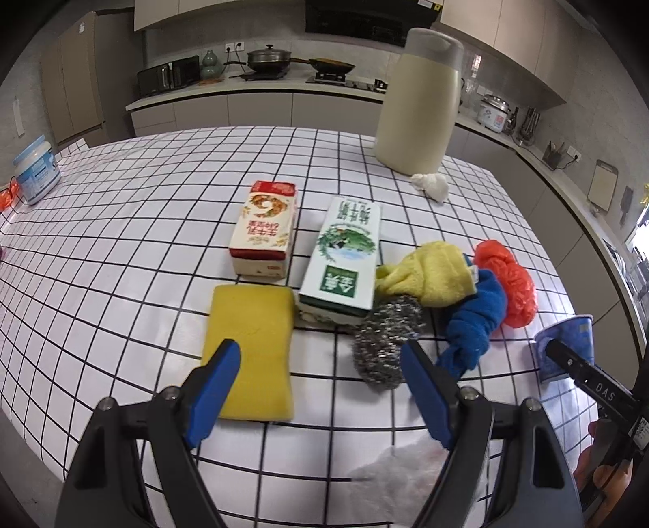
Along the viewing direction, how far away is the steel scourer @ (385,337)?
roughly 16 centimetres
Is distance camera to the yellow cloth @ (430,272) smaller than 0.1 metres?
nope
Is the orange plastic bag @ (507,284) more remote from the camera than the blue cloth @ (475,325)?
yep
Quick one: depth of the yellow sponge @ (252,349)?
roughly 16 centimetres
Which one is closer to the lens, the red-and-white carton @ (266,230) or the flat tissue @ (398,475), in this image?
the flat tissue
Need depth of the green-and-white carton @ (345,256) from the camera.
roughly 20 centimetres
